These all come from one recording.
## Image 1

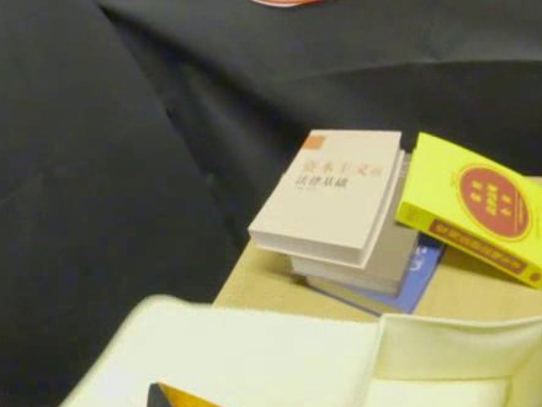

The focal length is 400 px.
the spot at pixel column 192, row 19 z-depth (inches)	29.6
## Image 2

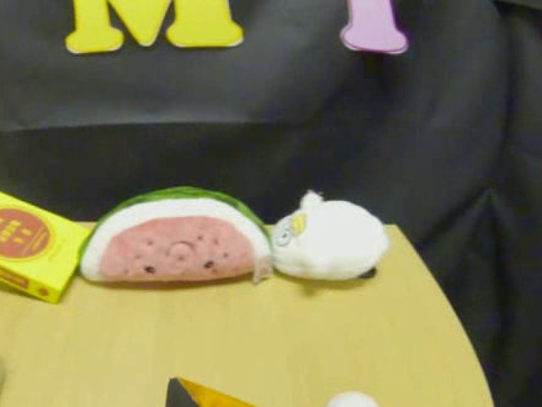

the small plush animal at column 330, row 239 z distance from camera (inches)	24.9
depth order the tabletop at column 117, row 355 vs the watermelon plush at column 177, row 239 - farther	watermelon plush
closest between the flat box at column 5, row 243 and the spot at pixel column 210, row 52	flat box at column 5, row 243
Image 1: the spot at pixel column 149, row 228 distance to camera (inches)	35.8
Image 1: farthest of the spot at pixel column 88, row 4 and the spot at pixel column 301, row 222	spot at pixel column 88, row 4
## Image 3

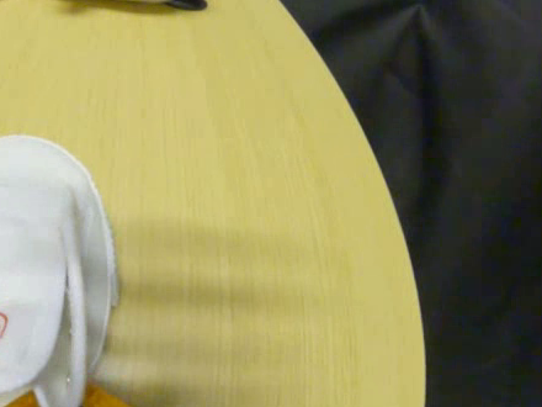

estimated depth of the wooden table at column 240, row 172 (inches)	10.5
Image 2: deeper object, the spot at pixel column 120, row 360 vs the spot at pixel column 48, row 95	spot at pixel column 48, row 95
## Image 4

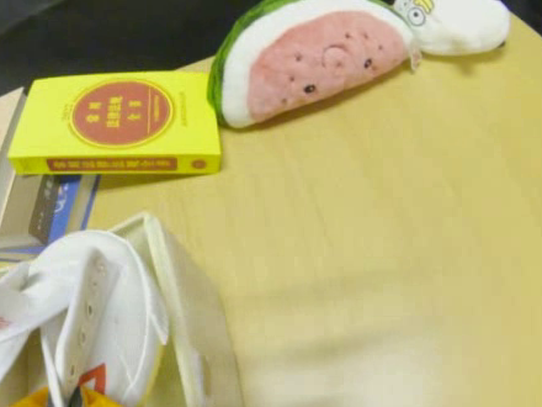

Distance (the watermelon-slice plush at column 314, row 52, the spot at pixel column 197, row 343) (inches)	15.3
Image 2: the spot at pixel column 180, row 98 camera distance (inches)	30.5
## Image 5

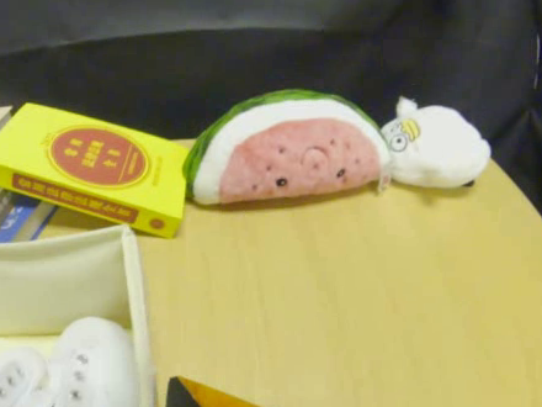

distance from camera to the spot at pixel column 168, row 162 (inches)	21.4
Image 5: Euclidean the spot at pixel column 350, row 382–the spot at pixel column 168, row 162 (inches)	15.8
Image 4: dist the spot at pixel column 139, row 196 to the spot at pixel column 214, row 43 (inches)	15.9
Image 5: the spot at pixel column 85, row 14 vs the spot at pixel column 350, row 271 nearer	spot at pixel column 350, row 271
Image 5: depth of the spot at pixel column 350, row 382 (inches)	13.8
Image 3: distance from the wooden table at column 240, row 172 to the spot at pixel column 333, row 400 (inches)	6.8
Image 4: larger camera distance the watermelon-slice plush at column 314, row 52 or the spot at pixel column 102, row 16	spot at pixel column 102, row 16
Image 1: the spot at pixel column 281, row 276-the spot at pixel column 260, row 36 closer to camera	spot at pixel column 281, row 276
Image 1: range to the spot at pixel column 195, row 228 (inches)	39.6
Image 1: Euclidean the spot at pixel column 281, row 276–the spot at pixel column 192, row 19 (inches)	23.7
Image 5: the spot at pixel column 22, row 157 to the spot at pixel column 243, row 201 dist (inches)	12.1
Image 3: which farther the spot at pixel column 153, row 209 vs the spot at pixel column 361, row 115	spot at pixel column 361, row 115
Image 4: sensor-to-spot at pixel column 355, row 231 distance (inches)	16.6
